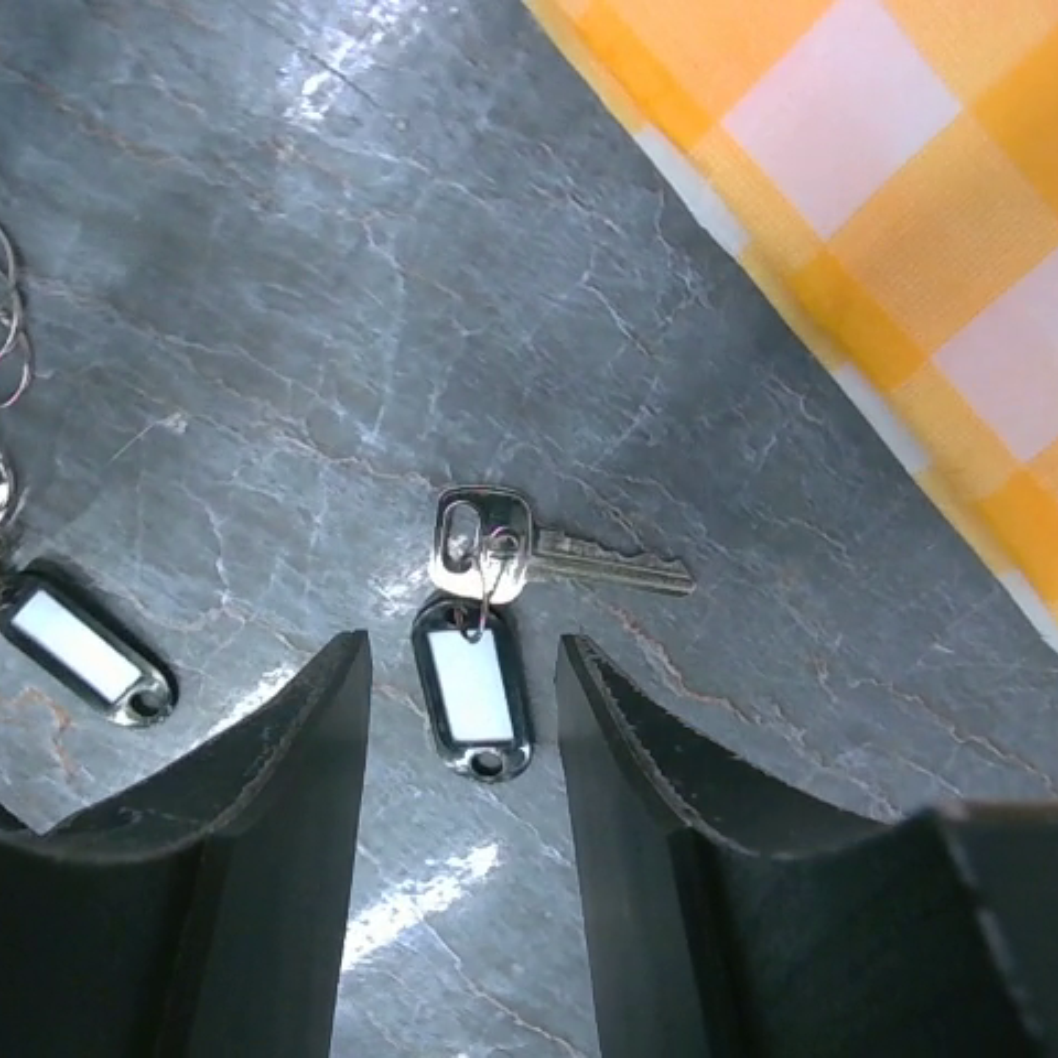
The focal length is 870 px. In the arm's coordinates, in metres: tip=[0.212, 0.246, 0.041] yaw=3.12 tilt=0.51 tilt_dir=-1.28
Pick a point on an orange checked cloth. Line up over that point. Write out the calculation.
Orange checked cloth: at (942, 177)
Where the gripper would land: (488, 579)
Offset right in the image ≈ 0.070 m
Offset up in the image ≈ 0.077 m
Image right, in the arm's axes = (cos(yaw), sin(yaw)) = (cos(3.12), sin(3.12)) = (-1.000, 0.022)
Image up, in the arm's axes = (-sin(yaw), cos(yaw)) = (-0.022, -1.000)
Move = offset right × image right + offset up × image up = 0.070 × (-1.000, 0.022) + 0.077 × (-0.022, -1.000) = (-0.072, -0.075) m
Goal = tip + move = (0.212, 0.246) + (-0.072, -0.075) = (0.140, 0.171) m
Distance to move = √((-0.072)² + (-0.075)²) = 0.104 m
Lined up to begin with (within 0.02 m)? 0.104 ≥ 0.02, so no
